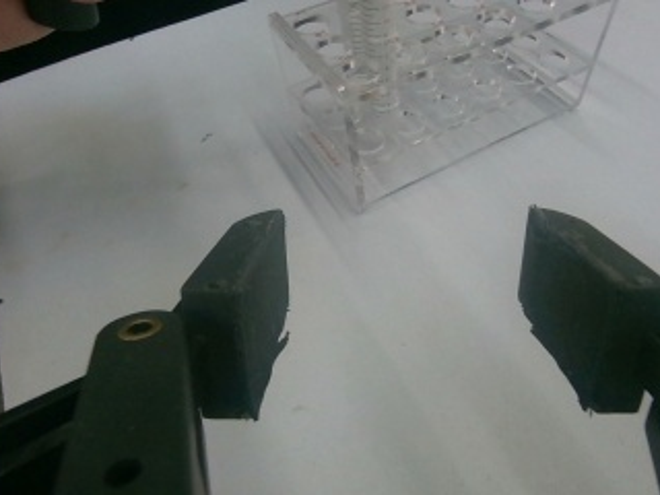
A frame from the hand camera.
(1) What's the camera-distance offset of pixel [188, 44] beyond pixel [5, 368]?
Solution: 0.145 m
(2) Is pixel [50, 295] farther from the camera than pixel [203, 130]? (yes/no)
Solution: no
(3) How far away does pixel [27, 306] sit from the point where this was shot?
Solution: 0.229 m
(4) For this image, determine the depth of pixel [254, 50].
Solution: 0.339 m
(5) What depth does the camera see pixel [423, 91] at?
Solution: 0.216 m
